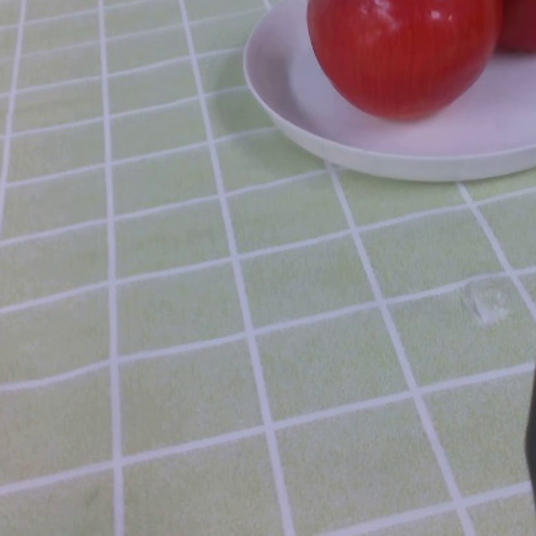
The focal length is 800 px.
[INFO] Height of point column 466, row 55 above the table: 4.2cm
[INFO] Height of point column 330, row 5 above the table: 6.5cm
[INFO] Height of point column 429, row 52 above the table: 5.0cm
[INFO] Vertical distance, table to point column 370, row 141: 0.0cm
